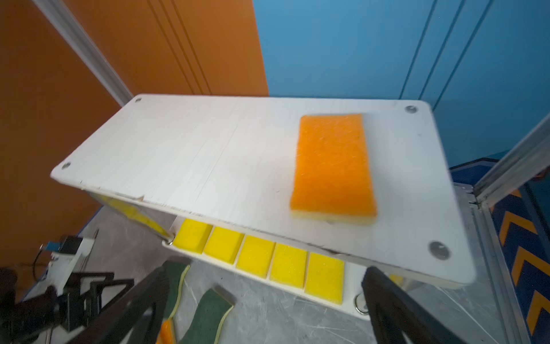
In camera depth, does carrying the top board located at (195, 156) to the orange-topped sponge located at (333, 195) take it farther from the lens or closer to the lens?
1) closer
2) farther
-> 1
In the picture, does the path from the green sponge located at (214, 307) to the top board located at (195, 156) go down or up?
1) up
2) down
-> 1
In the robot's view, is the orange-topped sponge located at (333, 195) wider than 10 cm?
1) No
2) Yes
-> 1
I'm trying to figure out the layout here. Is the green sponge located at (214, 307) on the left or the right of the orange-topped sponge located at (333, 195) in the photo?
1) right
2) left
-> 2
Against the top board located at (195, 156), is the green sponge located at (214, 307) nearer to or farther from the camera? Select closer or farther.
1) farther
2) closer
-> 1
